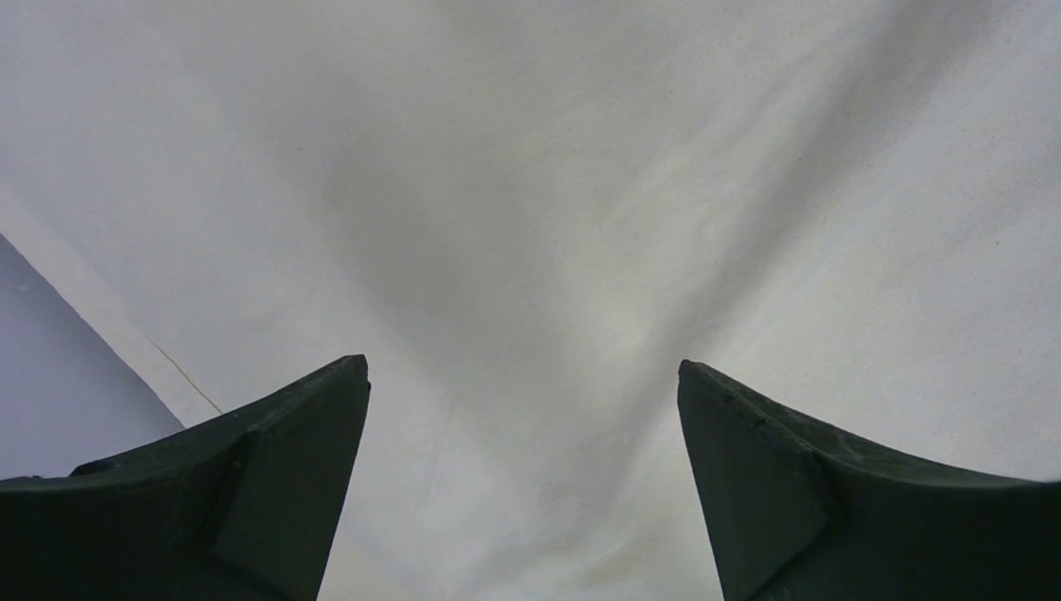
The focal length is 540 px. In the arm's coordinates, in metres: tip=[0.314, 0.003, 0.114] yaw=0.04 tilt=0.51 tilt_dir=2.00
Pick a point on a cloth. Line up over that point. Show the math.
Cloth: at (536, 199)
Spot straight below the gripper: (570, 259)
Gap right in the picture ≈ -0.015 m
Gap up in the picture ≈ 0.026 m
Picture right, in the arm's axes = (cos(yaw), sin(yaw)) = (cos(0.04), sin(0.04)) = (0.999, 0.040)
Picture up, in the arm's axes = (-sin(yaw), cos(yaw)) = (-0.040, 0.999)
Move = gap right × picture right + gap up × picture up = -0.015 × (0.999, 0.040) + 0.026 × (-0.040, 0.999) = (-0.016, 0.025) m
Target = tip + move = (0.314, 0.003) + (-0.016, 0.025) = (0.298, 0.028) m
Distance to move = √((-0.016)² + 0.025²) = 0.030 m
Lined up to begin with (within 0.02 m)? 0.030 ≥ 0.02, so no
